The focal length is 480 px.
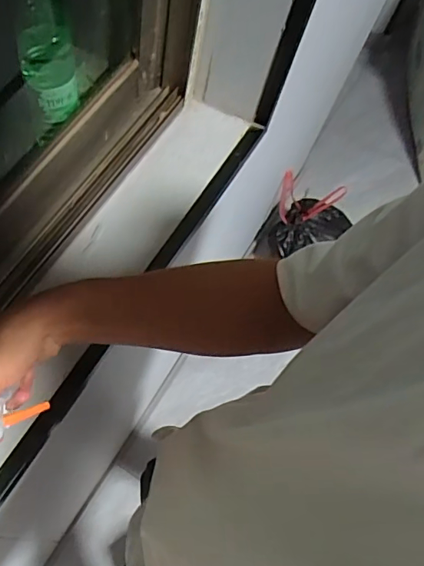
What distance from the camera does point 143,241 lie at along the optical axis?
1.918 ft

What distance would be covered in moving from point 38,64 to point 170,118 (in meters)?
0.193

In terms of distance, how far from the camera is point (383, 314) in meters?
0.300

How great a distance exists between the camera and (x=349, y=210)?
7.501ft

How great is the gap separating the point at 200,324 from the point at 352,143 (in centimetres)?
193.9

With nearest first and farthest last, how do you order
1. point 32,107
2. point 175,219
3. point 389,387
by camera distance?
point 389,387
point 175,219
point 32,107

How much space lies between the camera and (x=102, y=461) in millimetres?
1172

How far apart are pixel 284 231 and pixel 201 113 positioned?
102.2 cm

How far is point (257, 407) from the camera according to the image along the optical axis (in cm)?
37.8

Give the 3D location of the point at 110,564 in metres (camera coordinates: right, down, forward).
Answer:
(-0.284, 0.793, 1.202)

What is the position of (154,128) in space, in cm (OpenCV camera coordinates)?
(-8.9, -19.8, 67.0)

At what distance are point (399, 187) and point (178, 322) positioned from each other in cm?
203.4

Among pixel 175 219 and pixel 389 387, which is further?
pixel 175 219

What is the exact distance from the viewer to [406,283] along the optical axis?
30.3 centimetres

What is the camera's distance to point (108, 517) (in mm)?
1264

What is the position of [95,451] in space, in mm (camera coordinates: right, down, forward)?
(-303, 434, 1132)

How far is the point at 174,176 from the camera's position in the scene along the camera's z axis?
645 millimetres

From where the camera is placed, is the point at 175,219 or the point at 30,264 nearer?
the point at 30,264

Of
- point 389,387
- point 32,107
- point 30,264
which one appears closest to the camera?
point 389,387

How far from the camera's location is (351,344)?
1.019ft

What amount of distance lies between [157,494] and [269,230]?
1471 mm

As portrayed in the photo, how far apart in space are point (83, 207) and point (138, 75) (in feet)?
0.634
